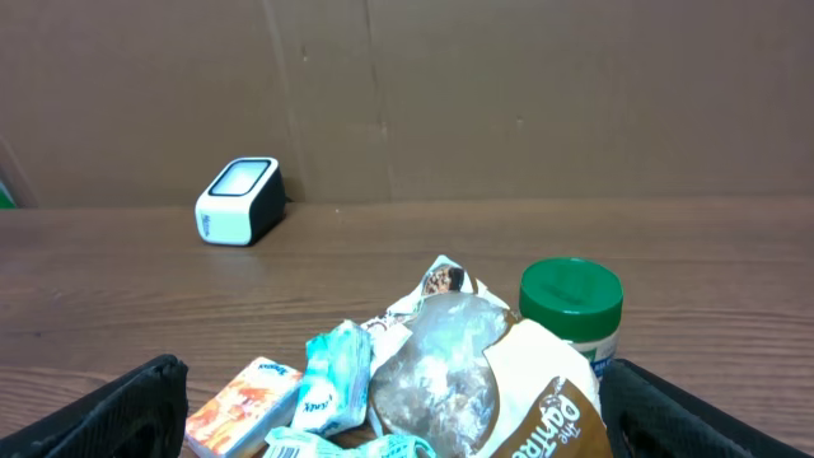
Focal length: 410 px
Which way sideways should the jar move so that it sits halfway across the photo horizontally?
Left.
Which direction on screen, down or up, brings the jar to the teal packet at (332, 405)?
Down.
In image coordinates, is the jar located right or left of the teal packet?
Right.
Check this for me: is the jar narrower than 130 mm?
Yep.
